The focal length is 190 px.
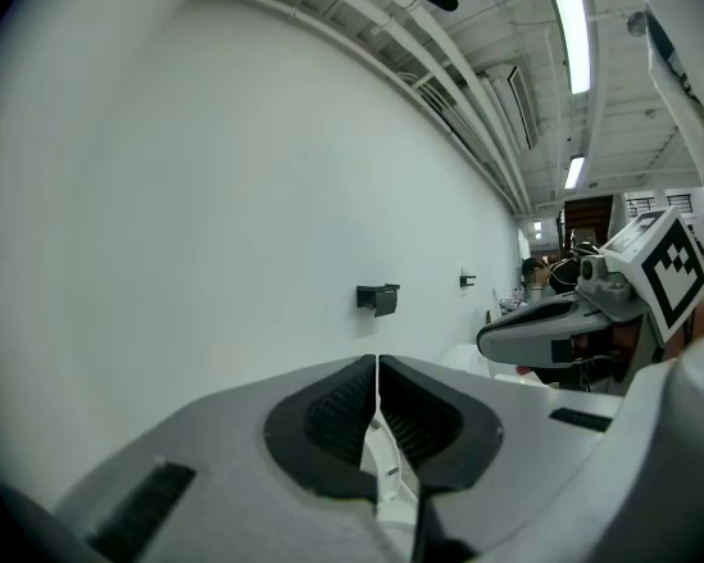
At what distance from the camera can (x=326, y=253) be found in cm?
75.8

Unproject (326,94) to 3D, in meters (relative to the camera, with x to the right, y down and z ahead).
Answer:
(-0.149, -0.900, 0.697)

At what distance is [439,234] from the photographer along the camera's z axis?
1.281 m

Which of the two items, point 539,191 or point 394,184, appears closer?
point 394,184

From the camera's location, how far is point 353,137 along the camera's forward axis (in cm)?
80.6

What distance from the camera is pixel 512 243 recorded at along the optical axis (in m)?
3.212

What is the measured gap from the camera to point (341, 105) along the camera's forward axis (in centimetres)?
75.3

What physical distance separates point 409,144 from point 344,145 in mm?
596

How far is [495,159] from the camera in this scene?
1.656 m

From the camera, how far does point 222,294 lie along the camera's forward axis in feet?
1.795

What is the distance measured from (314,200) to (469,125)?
1.813 m

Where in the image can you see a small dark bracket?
[376,296]

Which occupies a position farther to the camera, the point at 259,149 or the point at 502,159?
the point at 502,159

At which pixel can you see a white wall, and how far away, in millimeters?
(219, 216), 527 millimeters

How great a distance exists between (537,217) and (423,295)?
4878 millimetres

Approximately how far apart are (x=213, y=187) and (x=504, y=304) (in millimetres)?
2646

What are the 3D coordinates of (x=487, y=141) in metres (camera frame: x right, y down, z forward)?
(1.367, -1.411, 1.389)

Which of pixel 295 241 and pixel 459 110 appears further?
pixel 459 110

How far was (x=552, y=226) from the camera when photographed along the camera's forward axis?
144.73 inches
